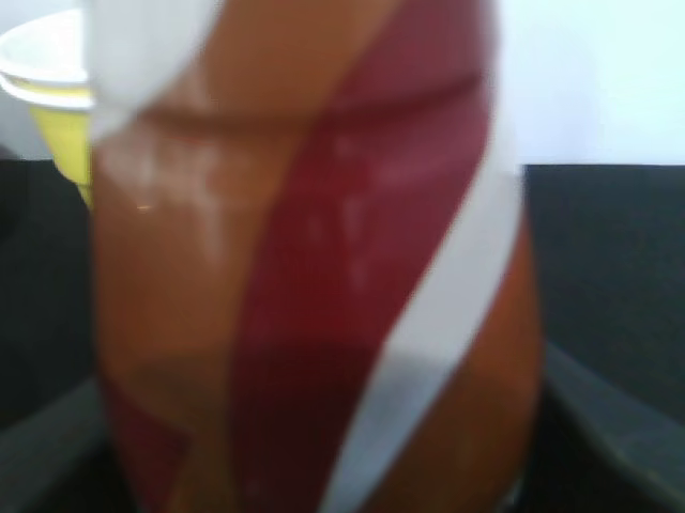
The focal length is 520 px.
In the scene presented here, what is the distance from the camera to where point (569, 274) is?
0.215m

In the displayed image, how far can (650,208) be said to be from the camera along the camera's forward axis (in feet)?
0.801

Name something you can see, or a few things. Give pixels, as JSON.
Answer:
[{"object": "bottle", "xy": [311, 268]}]

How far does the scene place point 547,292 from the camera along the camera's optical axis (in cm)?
20.8

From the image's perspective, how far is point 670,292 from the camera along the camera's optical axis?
7.99 inches

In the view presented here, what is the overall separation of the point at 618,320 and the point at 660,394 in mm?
33

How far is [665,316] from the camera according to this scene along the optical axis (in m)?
0.194

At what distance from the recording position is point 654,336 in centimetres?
18.8

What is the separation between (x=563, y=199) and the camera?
255 mm

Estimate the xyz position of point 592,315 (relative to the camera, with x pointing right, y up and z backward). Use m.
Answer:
(0.092, -0.029, -0.197)

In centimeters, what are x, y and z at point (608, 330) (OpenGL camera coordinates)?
(9.5, -3.4, -19.1)

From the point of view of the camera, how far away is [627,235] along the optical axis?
231 mm
